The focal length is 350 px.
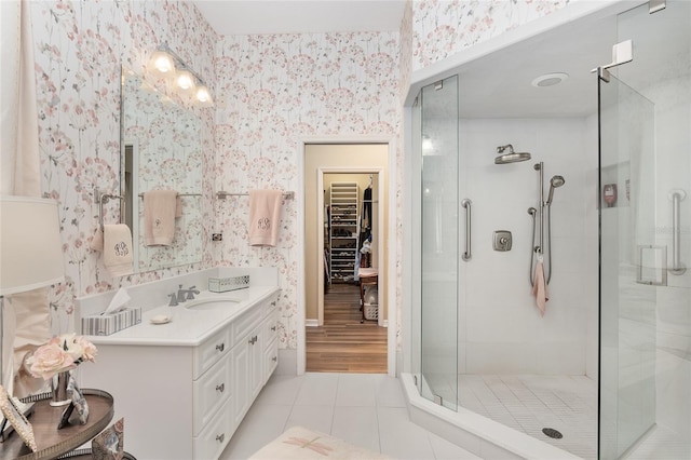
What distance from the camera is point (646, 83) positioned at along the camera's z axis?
139cm

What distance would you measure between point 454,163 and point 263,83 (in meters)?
1.88

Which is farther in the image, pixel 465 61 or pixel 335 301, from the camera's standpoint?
pixel 335 301

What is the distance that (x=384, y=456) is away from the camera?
188 centimetres

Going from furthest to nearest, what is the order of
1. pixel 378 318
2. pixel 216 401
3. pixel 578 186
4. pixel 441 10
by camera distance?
1. pixel 378 318
2. pixel 578 186
3. pixel 441 10
4. pixel 216 401

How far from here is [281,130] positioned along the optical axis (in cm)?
305

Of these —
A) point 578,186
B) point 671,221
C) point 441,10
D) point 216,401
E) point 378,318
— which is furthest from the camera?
point 378,318

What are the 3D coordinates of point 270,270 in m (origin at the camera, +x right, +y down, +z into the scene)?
(-0.66, 0.36, 3.04)

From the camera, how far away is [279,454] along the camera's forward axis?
73.0 inches

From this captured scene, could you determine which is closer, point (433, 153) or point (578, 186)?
point (433, 153)

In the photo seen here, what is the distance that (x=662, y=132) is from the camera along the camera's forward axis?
139 cm

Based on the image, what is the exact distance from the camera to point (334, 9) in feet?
8.91

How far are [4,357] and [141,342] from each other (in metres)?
0.45

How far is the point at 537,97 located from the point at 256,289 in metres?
2.58

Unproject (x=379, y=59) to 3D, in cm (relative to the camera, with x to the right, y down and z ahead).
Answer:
(30, -149, 303)

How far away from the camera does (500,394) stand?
257cm

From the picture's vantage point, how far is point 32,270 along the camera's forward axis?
0.96 m

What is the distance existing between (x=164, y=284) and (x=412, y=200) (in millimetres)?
1881

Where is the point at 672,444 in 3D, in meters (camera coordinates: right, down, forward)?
(1.42, 0.93, 1.50)

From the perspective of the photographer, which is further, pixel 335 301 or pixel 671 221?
pixel 335 301

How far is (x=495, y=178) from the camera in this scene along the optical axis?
298 centimetres

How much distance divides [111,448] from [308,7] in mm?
2939

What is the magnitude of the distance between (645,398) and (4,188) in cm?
263
